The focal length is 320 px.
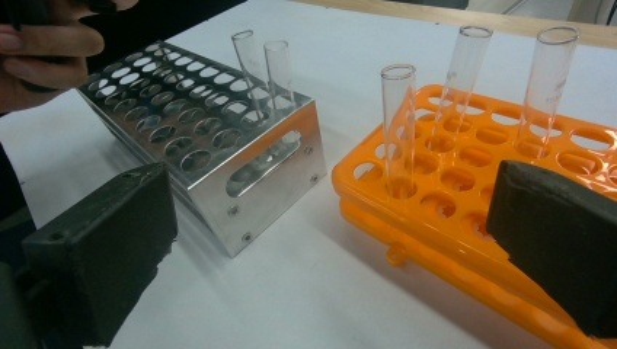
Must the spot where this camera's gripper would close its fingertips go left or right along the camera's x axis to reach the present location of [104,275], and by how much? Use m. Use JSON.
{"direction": "left", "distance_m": 0.046}

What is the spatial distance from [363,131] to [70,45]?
0.739ft

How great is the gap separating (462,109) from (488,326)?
12.0 cm

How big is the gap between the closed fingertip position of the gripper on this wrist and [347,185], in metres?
0.08

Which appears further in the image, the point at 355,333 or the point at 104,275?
the point at 355,333

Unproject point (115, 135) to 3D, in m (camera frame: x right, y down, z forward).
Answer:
(-0.210, -0.042, 0.343)

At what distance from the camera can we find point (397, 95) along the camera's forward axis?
0.465 ft

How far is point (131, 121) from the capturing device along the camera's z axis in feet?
0.78

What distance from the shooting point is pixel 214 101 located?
9.21 inches

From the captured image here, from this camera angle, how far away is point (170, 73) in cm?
28.1

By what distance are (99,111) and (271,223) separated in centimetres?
17.9

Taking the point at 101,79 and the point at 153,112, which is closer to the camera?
the point at 153,112

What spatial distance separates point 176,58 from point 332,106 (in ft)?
0.52

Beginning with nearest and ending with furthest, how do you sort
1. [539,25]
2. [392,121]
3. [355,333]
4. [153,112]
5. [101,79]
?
[392,121]
[355,333]
[153,112]
[101,79]
[539,25]

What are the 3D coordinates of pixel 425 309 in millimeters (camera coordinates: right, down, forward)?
(66, 76, 178)

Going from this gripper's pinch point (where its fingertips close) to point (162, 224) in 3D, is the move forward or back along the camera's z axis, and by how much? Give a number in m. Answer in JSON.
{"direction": "back", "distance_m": 0.039}

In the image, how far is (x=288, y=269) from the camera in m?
0.21

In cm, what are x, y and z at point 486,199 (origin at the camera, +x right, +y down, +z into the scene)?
(9.4, 1.4, 16.6)

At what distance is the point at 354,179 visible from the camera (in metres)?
0.19

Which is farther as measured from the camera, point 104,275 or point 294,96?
point 294,96

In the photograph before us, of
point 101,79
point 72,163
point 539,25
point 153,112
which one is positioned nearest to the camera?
point 153,112

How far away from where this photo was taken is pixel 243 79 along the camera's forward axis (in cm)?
25.2

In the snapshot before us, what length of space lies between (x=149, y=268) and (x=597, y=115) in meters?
0.34

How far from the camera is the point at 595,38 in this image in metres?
0.37

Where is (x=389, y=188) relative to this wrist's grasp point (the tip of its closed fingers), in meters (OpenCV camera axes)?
(0.037, 0.001, 0.067)

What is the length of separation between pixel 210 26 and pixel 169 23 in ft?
0.84

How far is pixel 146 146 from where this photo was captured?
20.9 centimetres
